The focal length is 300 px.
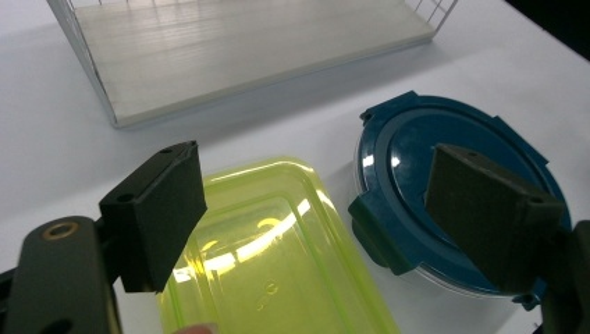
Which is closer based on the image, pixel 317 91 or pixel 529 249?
pixel 529 249

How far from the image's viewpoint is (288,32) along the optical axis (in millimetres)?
335

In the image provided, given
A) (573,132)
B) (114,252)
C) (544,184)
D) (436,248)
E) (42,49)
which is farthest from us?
(573,132)

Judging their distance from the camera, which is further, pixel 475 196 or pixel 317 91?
pixel 317 91

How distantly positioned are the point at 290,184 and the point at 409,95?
119mm

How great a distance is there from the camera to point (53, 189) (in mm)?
216

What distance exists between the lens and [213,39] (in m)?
0.308

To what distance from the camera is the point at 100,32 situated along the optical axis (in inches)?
11.28

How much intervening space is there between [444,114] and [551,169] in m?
0.193

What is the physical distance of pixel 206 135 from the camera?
26.3 centimetres

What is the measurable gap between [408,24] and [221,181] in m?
0.338

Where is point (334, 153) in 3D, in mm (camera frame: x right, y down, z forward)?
(36, -12, 279)

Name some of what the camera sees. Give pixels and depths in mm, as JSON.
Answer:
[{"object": "container", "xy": [278, 256], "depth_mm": 176}, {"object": "teal lid", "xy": [418, 181], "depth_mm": 190}]

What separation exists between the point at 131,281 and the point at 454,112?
0.237 m

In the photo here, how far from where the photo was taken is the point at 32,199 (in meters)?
0.210

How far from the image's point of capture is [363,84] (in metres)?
0.336

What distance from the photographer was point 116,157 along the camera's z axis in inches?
9.34

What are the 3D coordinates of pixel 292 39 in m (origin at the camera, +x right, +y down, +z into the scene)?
(-0.003, -0.140, 0.330)
